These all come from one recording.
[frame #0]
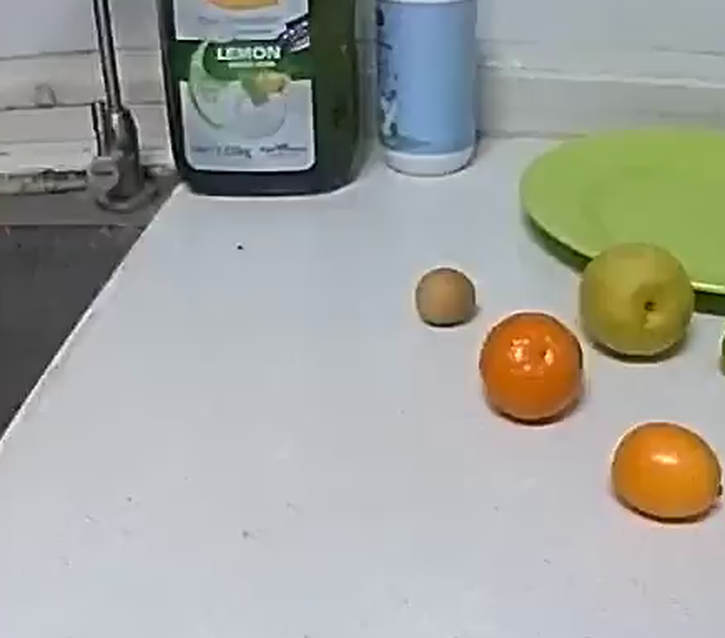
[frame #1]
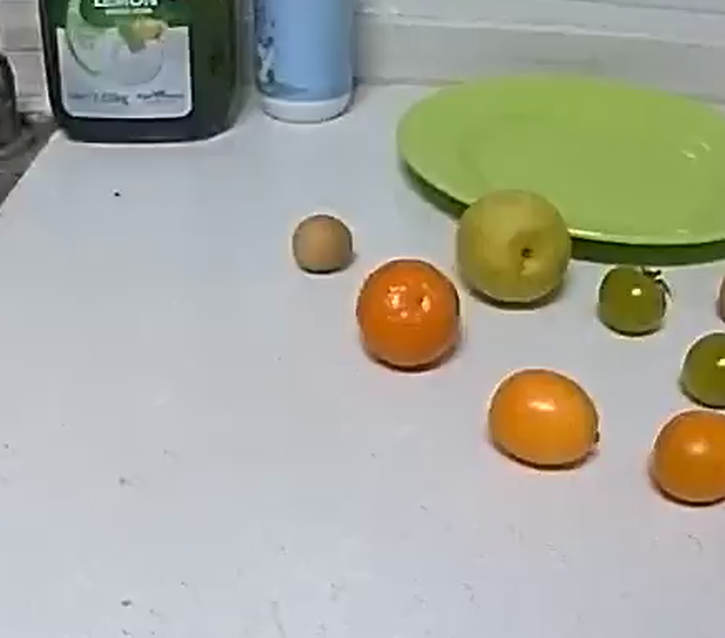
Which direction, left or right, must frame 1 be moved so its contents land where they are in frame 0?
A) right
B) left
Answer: A)
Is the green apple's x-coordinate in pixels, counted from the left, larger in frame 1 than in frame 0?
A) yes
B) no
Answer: B)
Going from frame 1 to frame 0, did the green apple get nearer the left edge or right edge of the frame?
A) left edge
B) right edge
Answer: B)
